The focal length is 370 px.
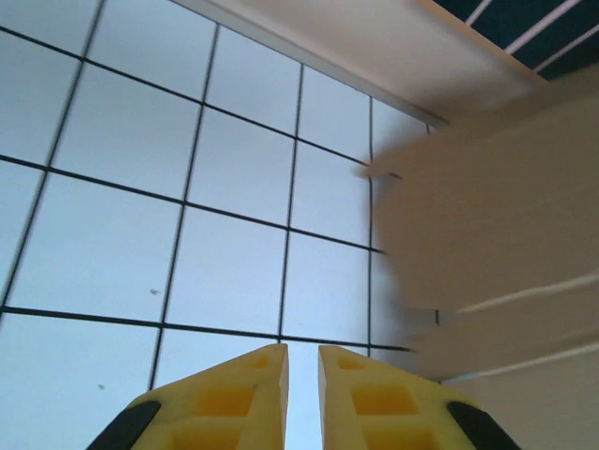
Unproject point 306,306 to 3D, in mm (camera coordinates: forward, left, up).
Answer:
(344, -8, -73)

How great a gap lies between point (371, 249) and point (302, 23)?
0.262 metres

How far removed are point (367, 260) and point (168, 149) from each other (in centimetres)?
22.5

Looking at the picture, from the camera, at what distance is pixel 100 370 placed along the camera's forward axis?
0.824 ft

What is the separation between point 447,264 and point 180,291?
25.9 cm

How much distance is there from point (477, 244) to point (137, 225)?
12.34 inches

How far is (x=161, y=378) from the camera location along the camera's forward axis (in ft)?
0.882

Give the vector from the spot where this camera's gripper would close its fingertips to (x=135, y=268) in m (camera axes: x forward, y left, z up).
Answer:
(0.185, 0.124, 0.003)

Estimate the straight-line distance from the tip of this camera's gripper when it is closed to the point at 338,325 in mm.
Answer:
271

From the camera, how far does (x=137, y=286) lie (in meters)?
0.277

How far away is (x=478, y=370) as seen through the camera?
0.340 meters

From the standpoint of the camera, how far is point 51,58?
28.7 centimetres

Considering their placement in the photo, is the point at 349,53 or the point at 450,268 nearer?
the point at 450,268

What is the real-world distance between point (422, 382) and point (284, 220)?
28.9 cm

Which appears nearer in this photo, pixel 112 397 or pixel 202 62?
pixel 112 397

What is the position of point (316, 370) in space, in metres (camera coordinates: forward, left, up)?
(0.331, -0.017, -0.129)

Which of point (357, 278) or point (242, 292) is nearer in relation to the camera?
point (242, 292)

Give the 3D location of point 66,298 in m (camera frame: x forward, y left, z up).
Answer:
(0.252, 0.159, -0.049)

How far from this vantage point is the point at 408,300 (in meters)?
0.396

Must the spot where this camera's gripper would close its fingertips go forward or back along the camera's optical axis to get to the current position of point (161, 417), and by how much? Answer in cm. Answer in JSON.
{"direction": "back", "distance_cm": 3.4}

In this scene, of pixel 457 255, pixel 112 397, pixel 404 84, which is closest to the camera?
pixel 112 397

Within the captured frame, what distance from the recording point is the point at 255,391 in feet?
0.224

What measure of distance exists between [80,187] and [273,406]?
270 mm

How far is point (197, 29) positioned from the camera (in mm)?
361

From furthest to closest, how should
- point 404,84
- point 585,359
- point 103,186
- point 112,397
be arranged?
point 404,84 > point 585,359 > point 103,186 > point 112,397

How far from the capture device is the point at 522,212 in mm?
352

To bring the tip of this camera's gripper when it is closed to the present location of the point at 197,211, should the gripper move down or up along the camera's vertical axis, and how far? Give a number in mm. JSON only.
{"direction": "up", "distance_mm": 48}
